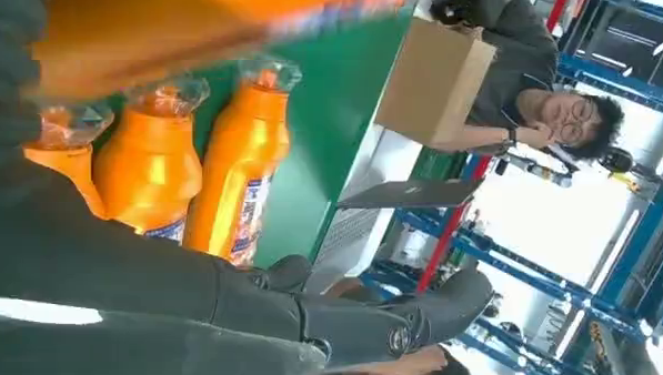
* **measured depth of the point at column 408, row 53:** 0.87 m
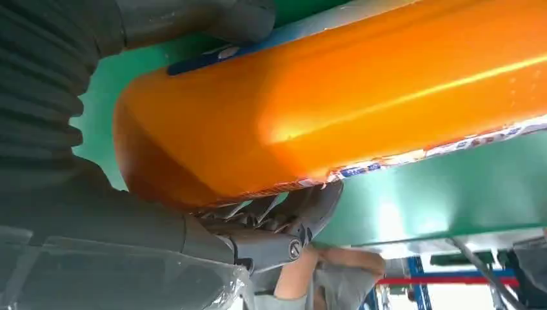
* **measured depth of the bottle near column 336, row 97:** 0.09 m
